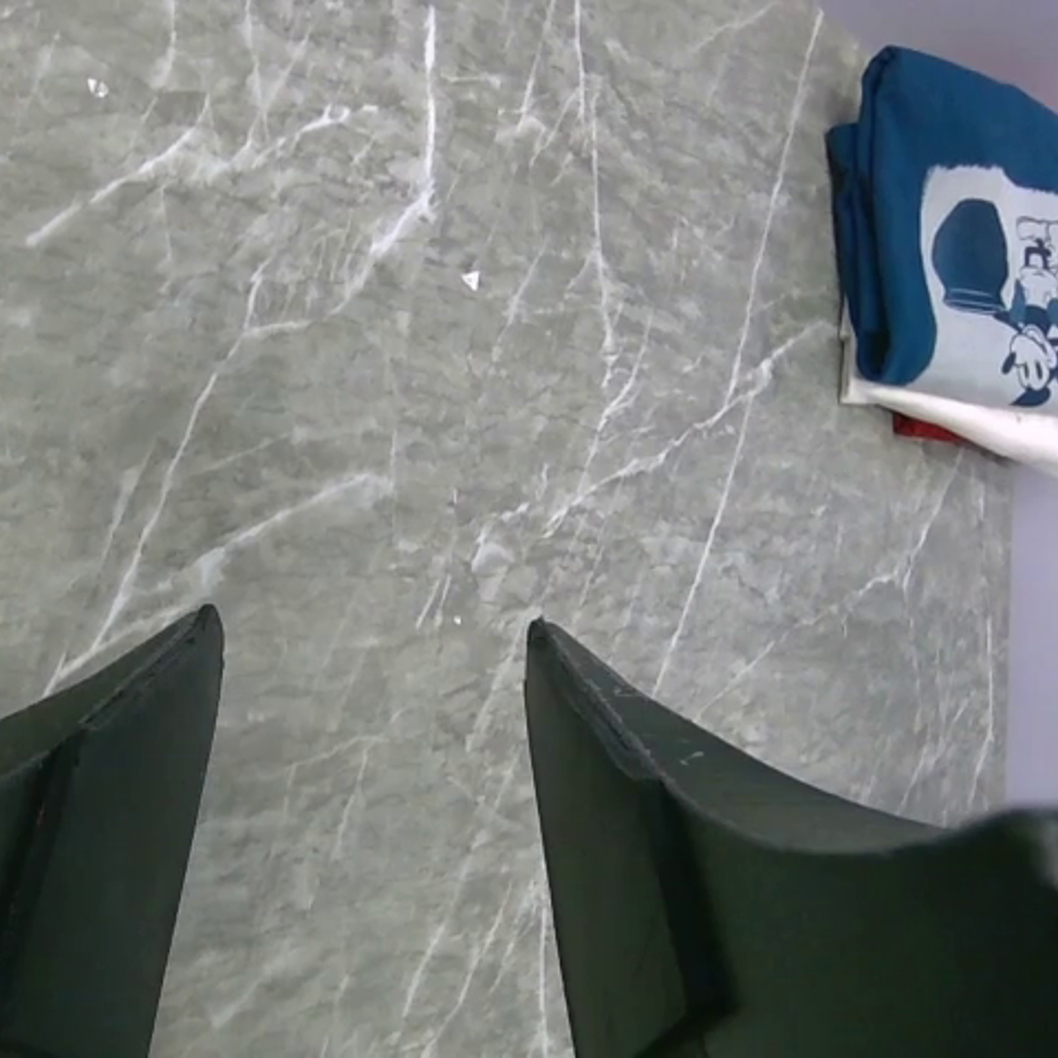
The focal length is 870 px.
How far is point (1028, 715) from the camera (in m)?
0.721
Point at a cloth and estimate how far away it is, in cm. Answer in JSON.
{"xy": [970, 210], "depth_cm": 55.9}
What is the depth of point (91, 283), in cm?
30.7
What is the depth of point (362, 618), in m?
0.365
